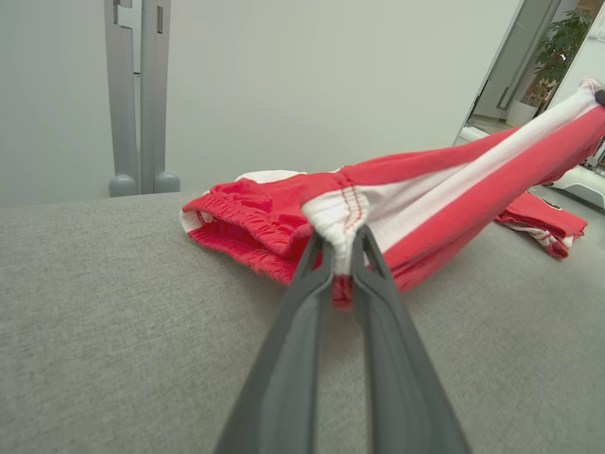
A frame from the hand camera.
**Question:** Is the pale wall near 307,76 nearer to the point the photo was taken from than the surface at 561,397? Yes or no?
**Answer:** no

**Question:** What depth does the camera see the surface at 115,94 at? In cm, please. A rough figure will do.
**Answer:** 47 cm

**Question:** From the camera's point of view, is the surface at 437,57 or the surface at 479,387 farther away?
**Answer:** the surface at 437,57

